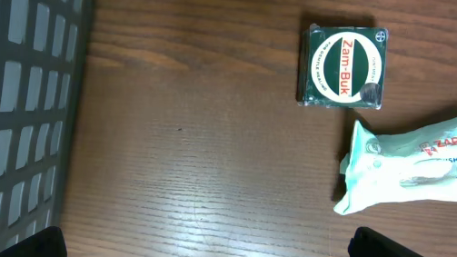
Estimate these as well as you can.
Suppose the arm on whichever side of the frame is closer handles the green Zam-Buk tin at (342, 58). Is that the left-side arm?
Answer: no
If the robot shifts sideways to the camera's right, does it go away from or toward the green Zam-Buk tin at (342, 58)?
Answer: toward
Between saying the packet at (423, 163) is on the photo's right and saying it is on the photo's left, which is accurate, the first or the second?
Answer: the first
